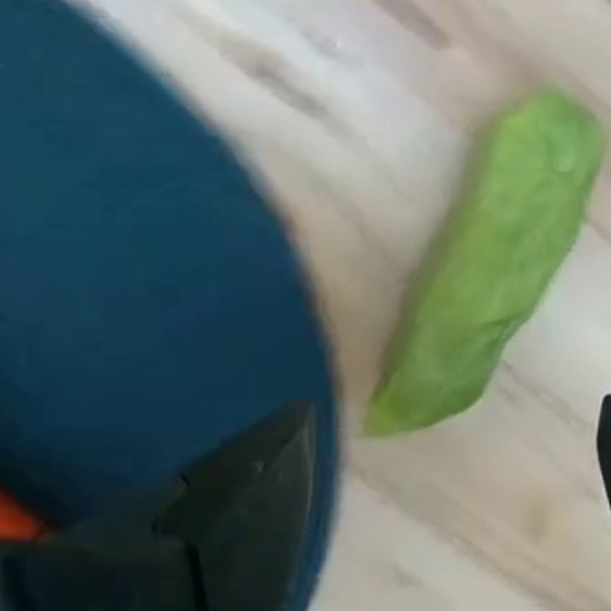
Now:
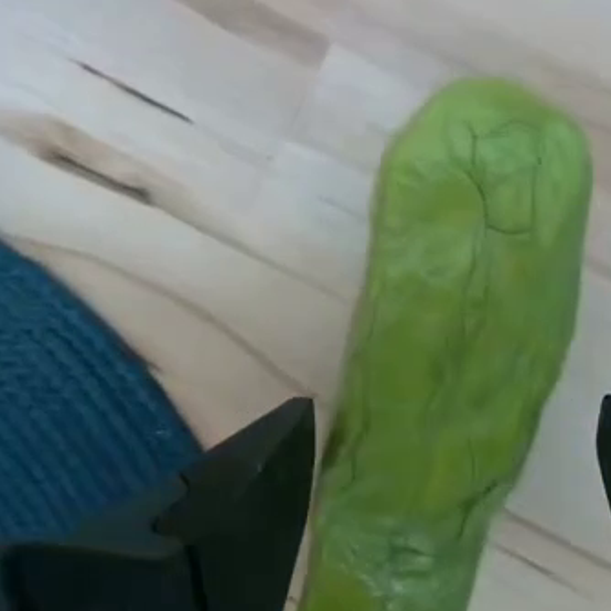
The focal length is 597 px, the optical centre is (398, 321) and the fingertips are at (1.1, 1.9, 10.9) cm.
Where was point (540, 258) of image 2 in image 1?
[569, 198]
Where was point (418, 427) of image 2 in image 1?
[490, 272]
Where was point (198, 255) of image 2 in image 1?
[338, 156]
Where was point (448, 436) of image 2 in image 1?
[503, 282]
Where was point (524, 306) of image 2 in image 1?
[554, 221]
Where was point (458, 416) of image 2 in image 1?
[510, 271]
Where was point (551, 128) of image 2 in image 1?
[589, 128]
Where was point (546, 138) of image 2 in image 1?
[585, 132]
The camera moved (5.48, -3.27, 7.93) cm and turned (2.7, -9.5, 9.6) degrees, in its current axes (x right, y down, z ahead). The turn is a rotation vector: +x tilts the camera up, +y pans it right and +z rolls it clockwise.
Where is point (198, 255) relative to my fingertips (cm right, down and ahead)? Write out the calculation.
Same point in image 1: (338, 156)
Lens distortion: small
Without the rotation = (338, 156) rotated by (-2.7, 9.5, -9.6) degrees = (413, 191)
Disparity in x = 413 - 198 = 215 px
Pixels from centre = 413 - 398 = 15 px
Depth = (focal length * move right - pixels from centre * move ahead) / disparity = (597 * 5.48 - 15 * 7.93) / 215 = (3271.56 - 118.95) / 215 = 3152.61 / 215 = 14.7 cm
Right of the camera = (x - centre x) * depth / focal length = (198 - 398) * 14.7 / 597 = -4.9 cm
Down from the camera = (y - centre y) * depth / focal length = (255 - 321) * 14.7 / 597 = -1.6 cm
From the fingertips = (right, down, depth) - fingertips = (-4.9, -1.6, 14.7) - (1.1, 1.9, 10.9) = (-6.0, -3.5, 3.8) cm
Is that point where the fingertips would close? no
